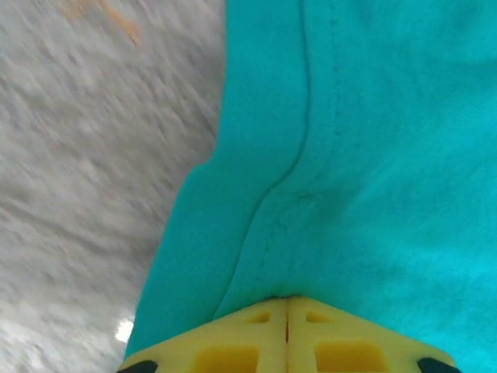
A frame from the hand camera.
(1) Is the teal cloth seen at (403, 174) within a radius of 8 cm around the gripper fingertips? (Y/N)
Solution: Y.
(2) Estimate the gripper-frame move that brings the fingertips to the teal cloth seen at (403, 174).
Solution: 2.5 cm to the right, then 3.3 cm up, then 0.9 cm forward.
